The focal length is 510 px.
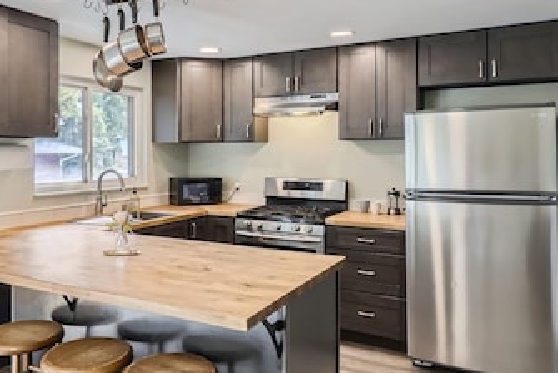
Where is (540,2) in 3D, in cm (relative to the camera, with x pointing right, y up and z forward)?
(145, 103, 290)

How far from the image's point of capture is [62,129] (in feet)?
12.2

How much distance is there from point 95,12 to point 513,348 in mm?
3187

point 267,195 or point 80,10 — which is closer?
point 80,10

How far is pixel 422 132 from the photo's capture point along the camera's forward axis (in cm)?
335

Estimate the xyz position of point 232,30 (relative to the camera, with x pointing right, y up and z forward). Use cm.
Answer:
(-33, 107, 340)

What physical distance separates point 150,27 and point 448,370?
2.85 metres

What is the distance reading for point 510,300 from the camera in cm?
319

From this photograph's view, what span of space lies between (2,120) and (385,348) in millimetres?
3007

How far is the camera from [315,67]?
13.5ft

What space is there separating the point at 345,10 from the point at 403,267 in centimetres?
177

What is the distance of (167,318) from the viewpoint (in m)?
2.14

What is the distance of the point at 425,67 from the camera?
371 centimetres

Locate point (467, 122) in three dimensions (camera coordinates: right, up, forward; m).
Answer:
(1.14, 0.40, 3.21)

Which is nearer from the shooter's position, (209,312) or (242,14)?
(209,312)

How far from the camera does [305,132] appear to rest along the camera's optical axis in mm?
4566

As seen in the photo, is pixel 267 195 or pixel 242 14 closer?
pixel 242 14

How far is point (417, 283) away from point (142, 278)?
2050 millimetres

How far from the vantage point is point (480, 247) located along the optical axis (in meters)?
3.23

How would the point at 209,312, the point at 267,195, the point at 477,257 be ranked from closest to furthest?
the point at 209,312, the point at 477,257, the point at 267,195

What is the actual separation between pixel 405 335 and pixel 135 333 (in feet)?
6.92

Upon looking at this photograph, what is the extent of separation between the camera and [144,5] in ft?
9.38

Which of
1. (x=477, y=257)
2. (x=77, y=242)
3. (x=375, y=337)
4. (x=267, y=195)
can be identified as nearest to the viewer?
(x=77, y=242)
